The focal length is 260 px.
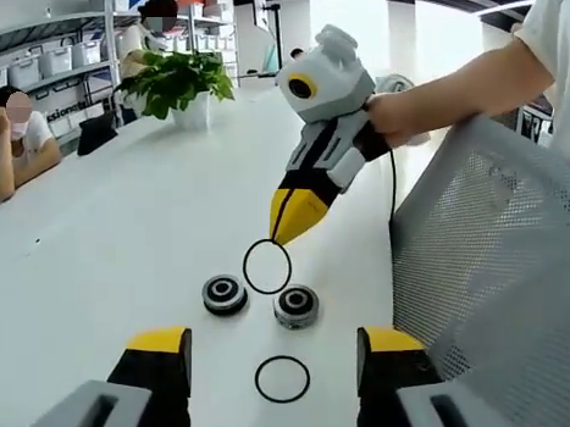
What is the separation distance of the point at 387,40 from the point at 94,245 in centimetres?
587.9

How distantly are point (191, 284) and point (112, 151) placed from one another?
0.742 meters

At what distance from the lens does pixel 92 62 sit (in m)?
1.542

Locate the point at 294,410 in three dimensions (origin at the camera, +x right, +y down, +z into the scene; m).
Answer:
(0.008, 0.152, 0.156)

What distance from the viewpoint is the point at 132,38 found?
1048 millimetres

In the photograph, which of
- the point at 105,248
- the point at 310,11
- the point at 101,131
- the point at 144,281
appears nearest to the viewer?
the point at 144,281

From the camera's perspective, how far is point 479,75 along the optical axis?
0.208 meters

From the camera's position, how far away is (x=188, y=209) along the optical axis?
0.401 metres

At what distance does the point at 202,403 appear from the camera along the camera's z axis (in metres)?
0.159

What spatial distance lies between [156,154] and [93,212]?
0.292m

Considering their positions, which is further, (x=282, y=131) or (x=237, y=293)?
(x=282, y=131)

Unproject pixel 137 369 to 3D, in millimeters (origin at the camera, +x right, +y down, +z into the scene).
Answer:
(-51, 54, 67)

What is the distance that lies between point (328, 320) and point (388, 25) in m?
5.953

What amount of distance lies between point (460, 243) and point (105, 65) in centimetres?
274.2

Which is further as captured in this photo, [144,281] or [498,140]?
[144,281]

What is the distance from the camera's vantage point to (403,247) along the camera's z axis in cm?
30.4

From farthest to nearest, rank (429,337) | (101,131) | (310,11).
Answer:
1. (310,11)
2. (101,131)
3. (429,337)

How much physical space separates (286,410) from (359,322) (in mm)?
107

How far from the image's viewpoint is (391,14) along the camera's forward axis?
387.3 cm

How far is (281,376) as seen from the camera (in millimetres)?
182

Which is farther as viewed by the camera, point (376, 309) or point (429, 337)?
point (376, 309)

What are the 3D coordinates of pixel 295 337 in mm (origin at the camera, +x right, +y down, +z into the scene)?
(10, 112, 214)

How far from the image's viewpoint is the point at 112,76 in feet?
5.940
